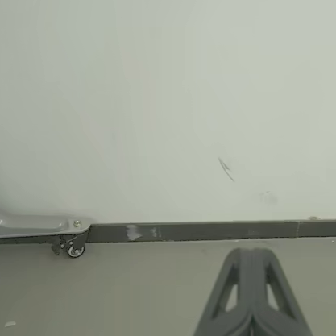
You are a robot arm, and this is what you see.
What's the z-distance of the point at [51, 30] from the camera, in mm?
774 millimetres
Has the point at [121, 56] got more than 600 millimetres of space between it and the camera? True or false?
True
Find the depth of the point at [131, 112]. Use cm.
82.2 centimetres
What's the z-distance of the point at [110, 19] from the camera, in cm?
74.9 centimetres
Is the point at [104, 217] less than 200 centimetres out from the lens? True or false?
True
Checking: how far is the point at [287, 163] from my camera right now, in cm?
82.6 centimetres
